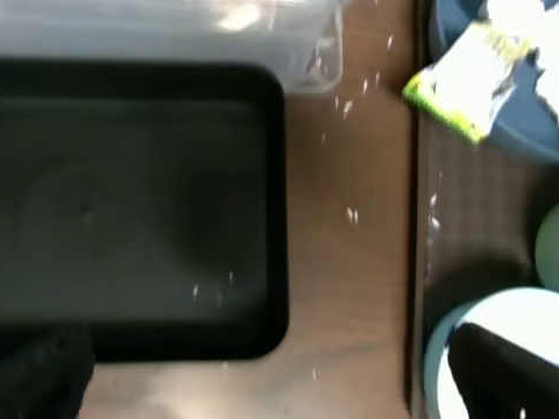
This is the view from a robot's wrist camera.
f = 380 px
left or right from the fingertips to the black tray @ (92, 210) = Left
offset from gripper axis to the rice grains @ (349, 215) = Right by 6.0 cm / down by 5.3 cm
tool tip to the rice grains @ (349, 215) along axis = 17.6 cm
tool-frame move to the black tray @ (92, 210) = Left by 12.1 cm / down by 4.2 cm / forward by 16.3 cm
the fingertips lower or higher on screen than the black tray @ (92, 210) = Lower
